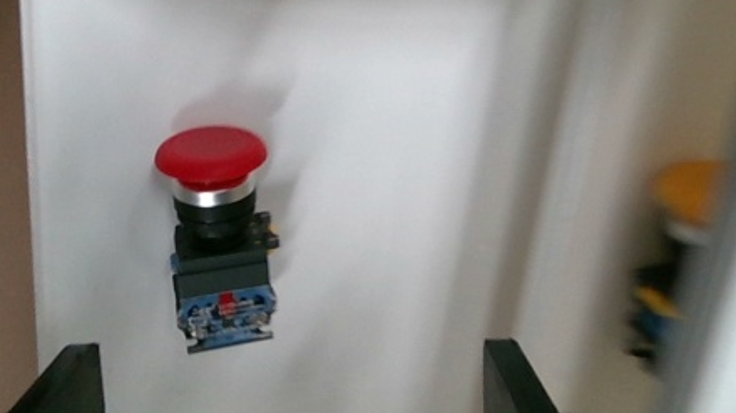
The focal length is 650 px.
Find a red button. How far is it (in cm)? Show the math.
Pixel: (208, 158)
Endpoints: (154, 158), (265, 158)
Size in the image = 265 - 154 = 111 px
Physical size ≈ 3.6 cm
Distance from the camera = focal length · physical size / size in the image = 650 · 3.6 / 111 = 21.1 cm
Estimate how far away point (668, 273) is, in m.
0.201
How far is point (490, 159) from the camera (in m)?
0.250
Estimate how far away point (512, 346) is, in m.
0.141
